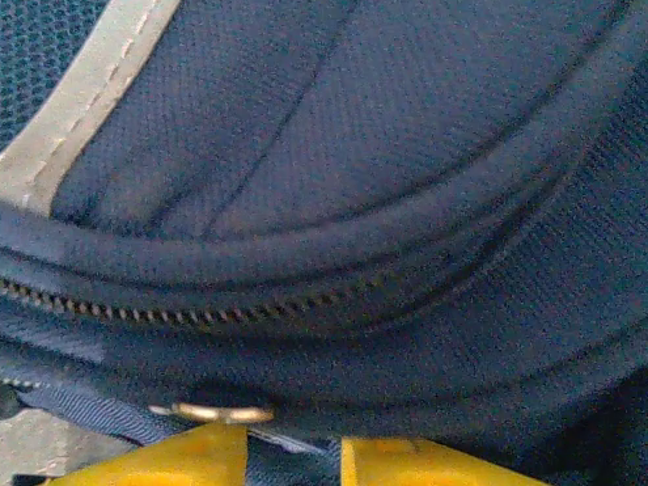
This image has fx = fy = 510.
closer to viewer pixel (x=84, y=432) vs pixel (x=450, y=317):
pixel (x=450, y=317)
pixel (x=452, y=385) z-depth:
7.3 cm
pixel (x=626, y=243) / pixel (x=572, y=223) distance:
0.8 cm
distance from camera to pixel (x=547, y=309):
7.4 cm
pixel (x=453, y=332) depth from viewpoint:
7.3 cm
